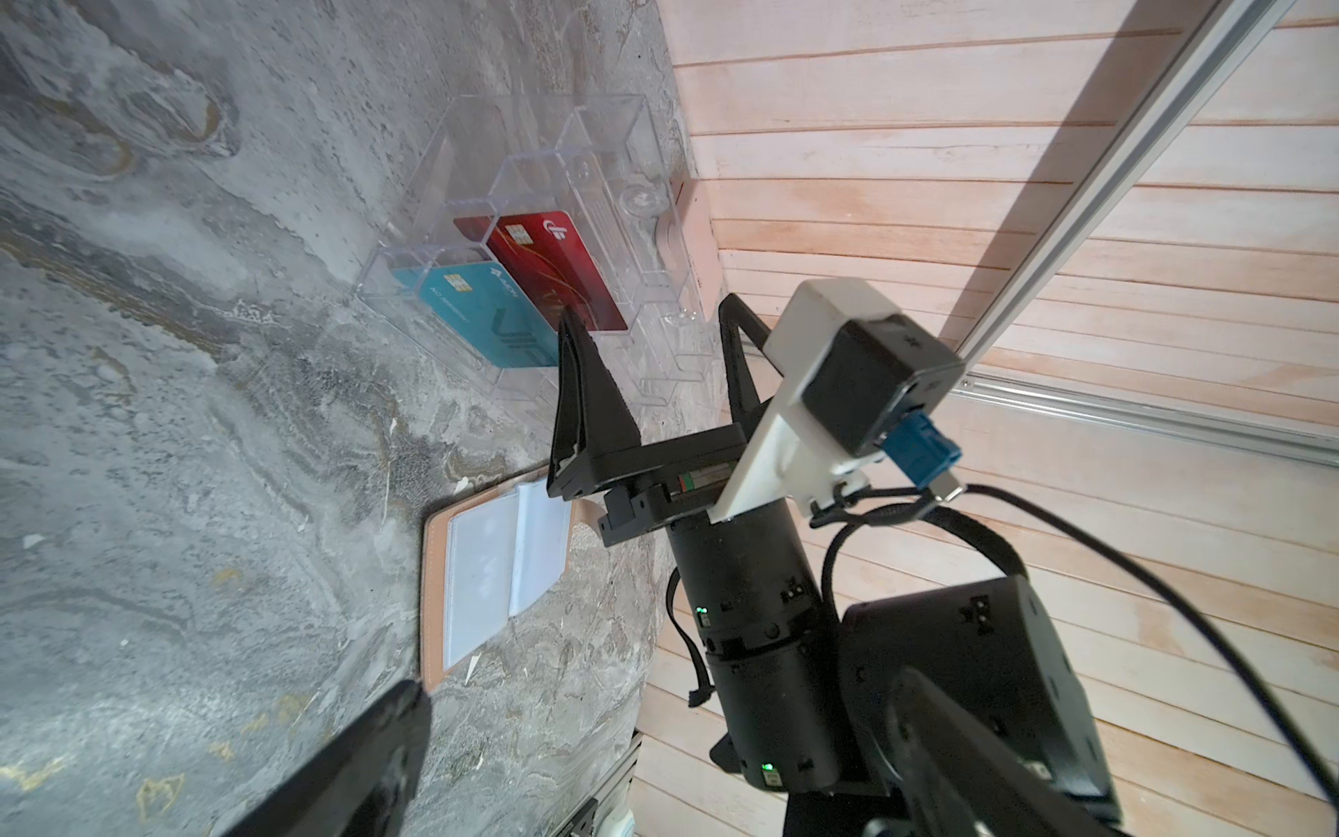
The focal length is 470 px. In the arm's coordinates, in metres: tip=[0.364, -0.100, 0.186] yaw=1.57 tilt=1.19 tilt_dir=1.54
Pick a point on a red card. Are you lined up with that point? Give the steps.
Red card: at (554, 268)
Where the gripper would land if lowered straight down: (172, 497)
Gap right in the image ≈ 0.134 m
Gap up in the image ≈ 0.047 m
Image right, in the arm's axes = (cos(yaw), sin(yaw)) = (cos(1.57), sin(1.57)) = (0.001, 1.000)
Image up, in the arm's axes = (-sin(yaw), cos(yaw)) = (-1.000, 0.001)
Move = gap right · image right + gap up · image up = 0.134 · (0.001, 1.000) + 0.047 · (-1.000, 0.001) = (-0.047, 0.134) m
New position = tip + move = (0.364, -0.100) + (-0.047, 0.134) = (0.317, 0.034) m
Length of the move = √((-0.047)² + 0.134²) = 0.142 m
Lined up (within 0.02 m)? 0.142 ≥ 0.02, so no
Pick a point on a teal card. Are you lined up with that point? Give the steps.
Teal card: at (482, 319)
Where the gripper would land if lowered straight down: (172, 497)
Gap right in the image ≈ 0.127 m
Gap up in the image ≈ 0.022 m
Image right, in the arm's axes = (cos(yaw), sin(yaw)) = (cos(1.57), sin(1.57)) = (0.001, 1.000)
Image up, in the arm's axes = (-sin(yaw), cos(yaw)) = (-1.000, 0.001)
Move = gap right · image right + gap up · image up = 0.127 · (0.001, 1.000) + 0.022 · (-1.000, 0.001) = (-0.022, 0.127) m
New position = tip + move = (0.364, -0.100) + (-0.022, 0.127) = (0.342, 0.027) m
Length of the move = √((-0.022)² + 0.127²) = 0.129 m
Lined up (within 0.02 m)? 0.129 ≥ 0.02, so no
